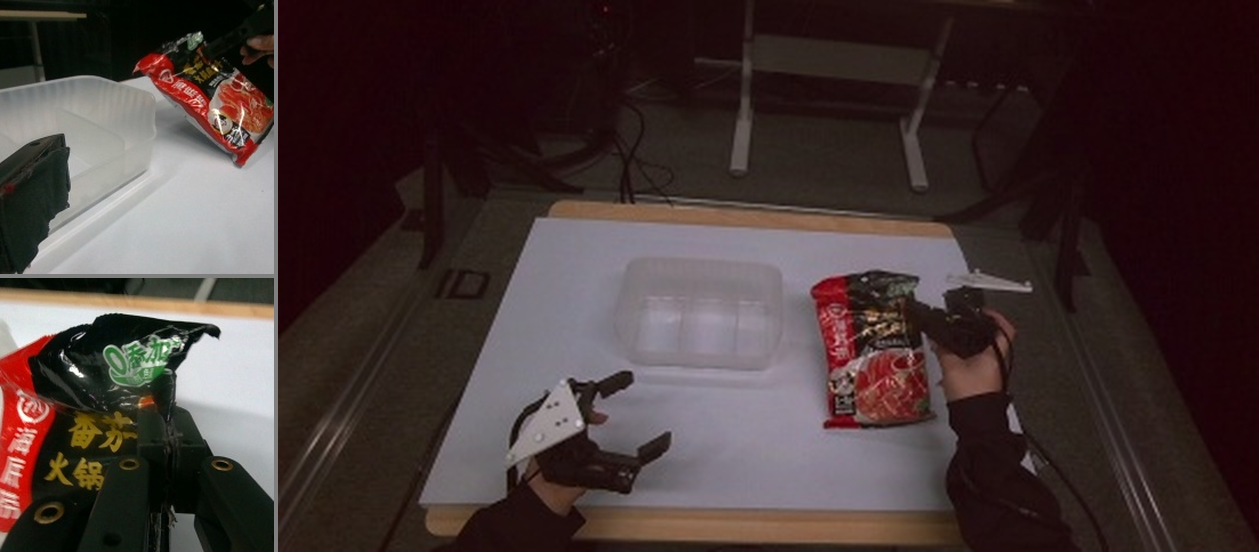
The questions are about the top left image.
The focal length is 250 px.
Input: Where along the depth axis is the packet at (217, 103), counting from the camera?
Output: ~36.7 centimetres
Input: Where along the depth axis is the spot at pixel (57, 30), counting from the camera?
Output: ~219.9 centimetres
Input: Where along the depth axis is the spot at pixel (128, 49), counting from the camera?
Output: ~156.3 centimetres
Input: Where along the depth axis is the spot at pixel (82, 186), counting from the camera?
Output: ~22.9 centimetres
